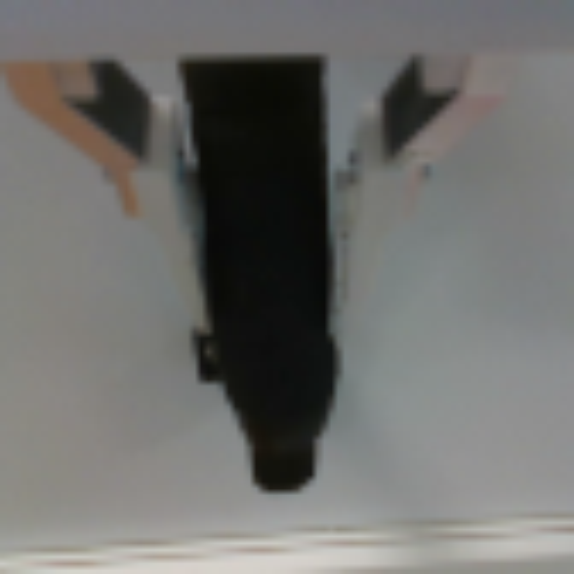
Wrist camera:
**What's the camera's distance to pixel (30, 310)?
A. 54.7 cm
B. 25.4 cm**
B

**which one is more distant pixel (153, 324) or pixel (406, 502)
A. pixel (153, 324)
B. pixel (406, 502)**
B

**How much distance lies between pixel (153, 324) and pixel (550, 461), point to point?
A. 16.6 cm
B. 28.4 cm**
A

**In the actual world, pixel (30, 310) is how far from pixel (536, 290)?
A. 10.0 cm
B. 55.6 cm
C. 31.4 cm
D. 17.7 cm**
D

